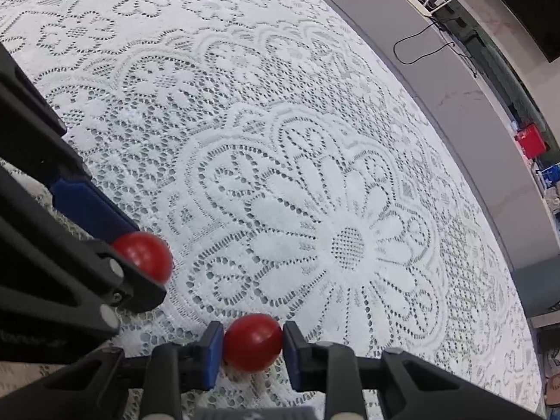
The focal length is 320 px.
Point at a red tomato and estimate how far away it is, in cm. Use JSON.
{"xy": [252, 344], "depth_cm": 14.3}
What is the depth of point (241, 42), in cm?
25.3
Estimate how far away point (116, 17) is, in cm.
20.6
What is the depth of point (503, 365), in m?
0.299
